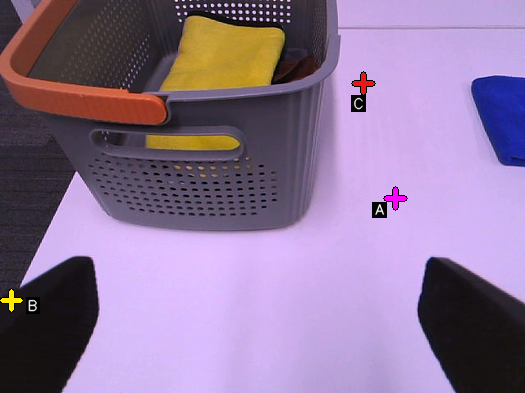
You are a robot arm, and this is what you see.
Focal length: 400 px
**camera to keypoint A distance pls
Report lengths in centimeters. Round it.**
42

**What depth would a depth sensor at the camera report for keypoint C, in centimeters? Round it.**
55

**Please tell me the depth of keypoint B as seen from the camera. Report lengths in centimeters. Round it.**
9

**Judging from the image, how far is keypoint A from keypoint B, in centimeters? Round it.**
39

